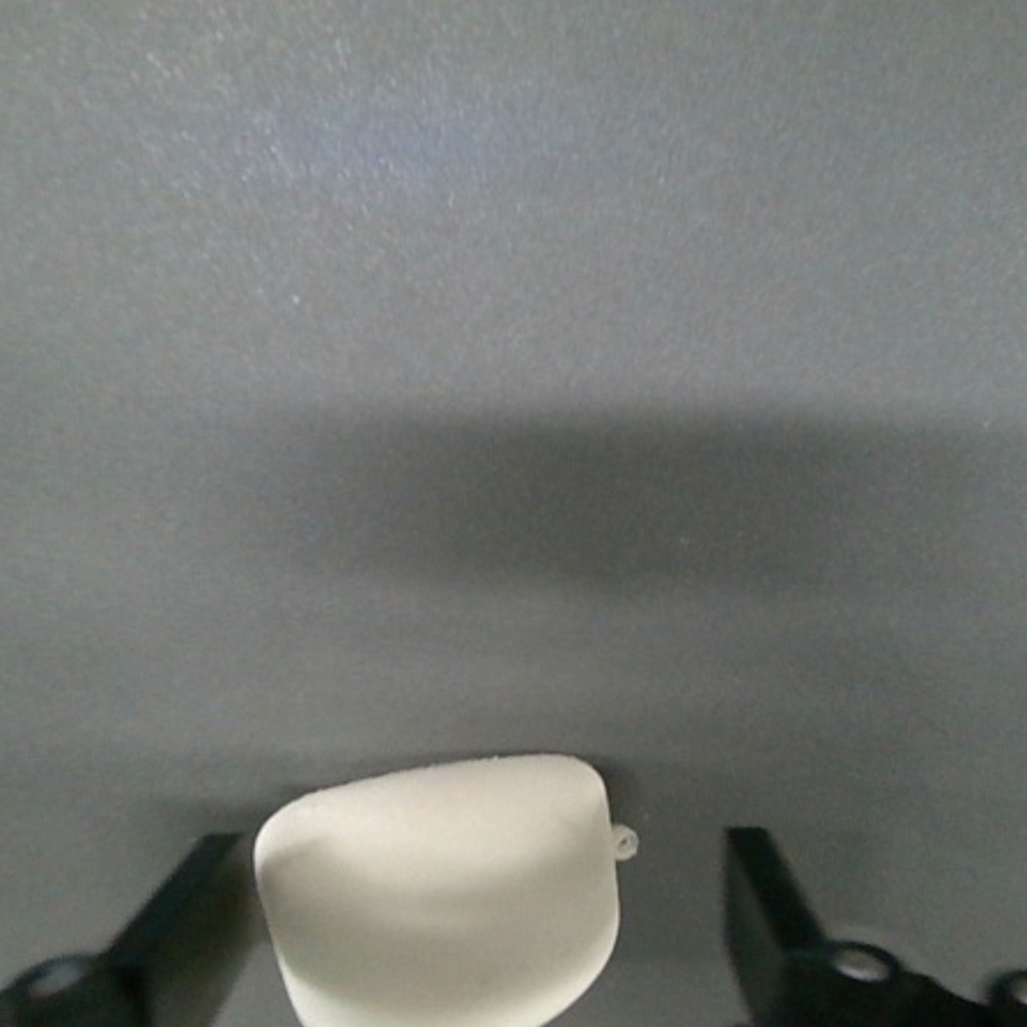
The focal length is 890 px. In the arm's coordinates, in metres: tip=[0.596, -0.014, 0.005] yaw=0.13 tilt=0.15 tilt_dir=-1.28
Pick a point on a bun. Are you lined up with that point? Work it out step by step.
Bun: at (442, 910)
Where the gripper would land: (491, 895)
Offset right in the picture ≈ -0.007 m
Offset up in the picture ≈ 0.011 m
Picture right, in the arm's axes = (cos(yaw), sin(yaw)) = (cos(0.13), sin(0.13)) = (0.992, 0.130)
Picture up, in the arm's axes = (-sin(yaw), cos(yaw)) = (-0.130, 0.992)
Move = offset right * picture right + offset up * picture up = -0.007 * (0.992, 0.130) + 0.011 * (-0.130, 0.992) = (-0.008, 0.010) m
New position = tip + move = (0.596, -0.014) + (-0.008, 0.010) = (0.588, -0.004) m
Distance to move = sqrt((-0.008)^2 + 0.010^2) = 0.013 m
Lined up (within 0.02 m)? 0.013 < 0.02, so yes
